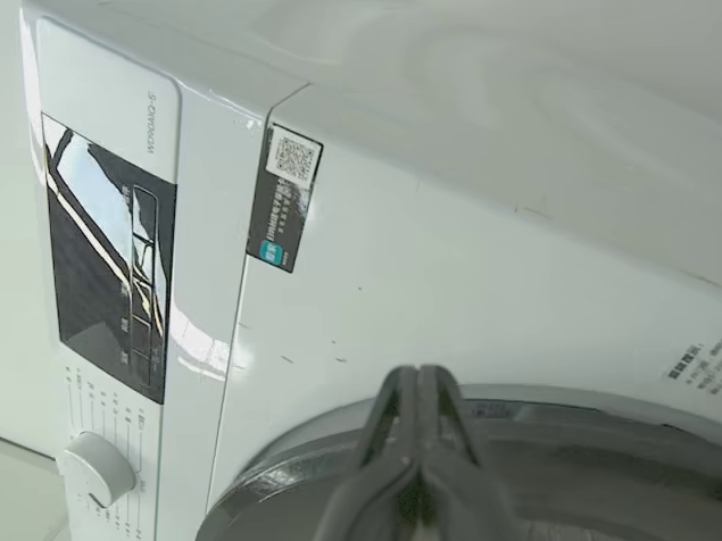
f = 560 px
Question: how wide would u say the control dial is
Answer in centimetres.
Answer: About 5.3cm

